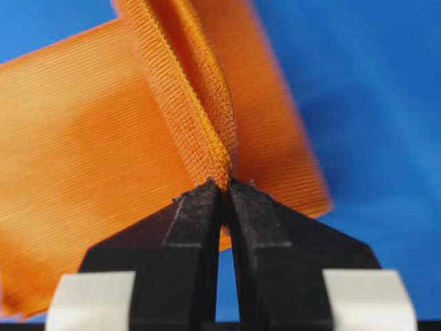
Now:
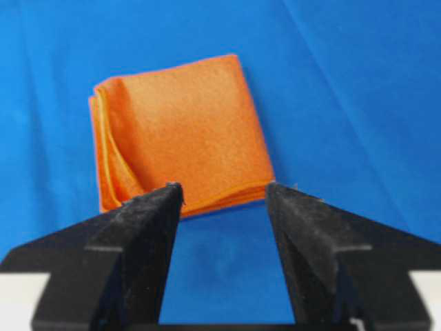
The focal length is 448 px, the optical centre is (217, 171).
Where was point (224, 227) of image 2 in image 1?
hidden
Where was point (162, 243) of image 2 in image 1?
on the gripper
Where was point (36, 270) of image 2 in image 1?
on the gripper
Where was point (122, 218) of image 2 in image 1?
on the gripper
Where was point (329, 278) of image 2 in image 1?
on the gripper
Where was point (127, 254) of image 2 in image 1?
on the gripper
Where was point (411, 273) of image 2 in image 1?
on the gripper
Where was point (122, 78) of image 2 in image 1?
out of view
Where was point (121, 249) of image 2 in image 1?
on the gripper
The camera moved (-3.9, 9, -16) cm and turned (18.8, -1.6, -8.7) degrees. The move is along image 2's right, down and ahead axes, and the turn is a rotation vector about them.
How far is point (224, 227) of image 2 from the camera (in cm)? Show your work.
Match in image 1: hidden, so can't triangulate
Depth by eye ≈ 36.8 cm
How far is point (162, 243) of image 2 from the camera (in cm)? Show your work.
Match in image 1: it moves with the camera, so can't triangulate
Depth by eye ≈ 14.4 cm
